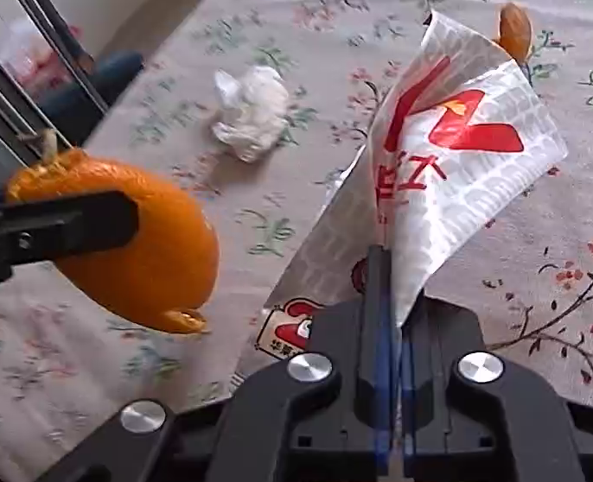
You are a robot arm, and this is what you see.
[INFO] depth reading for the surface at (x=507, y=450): 65 millimetres
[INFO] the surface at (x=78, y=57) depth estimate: 765 millimetres
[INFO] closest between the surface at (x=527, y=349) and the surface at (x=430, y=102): The surface at (x=430, y=102)
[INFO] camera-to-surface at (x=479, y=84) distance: 132 millimetres
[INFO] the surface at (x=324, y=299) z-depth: 127 millimetres
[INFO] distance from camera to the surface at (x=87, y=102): 816 millimetres
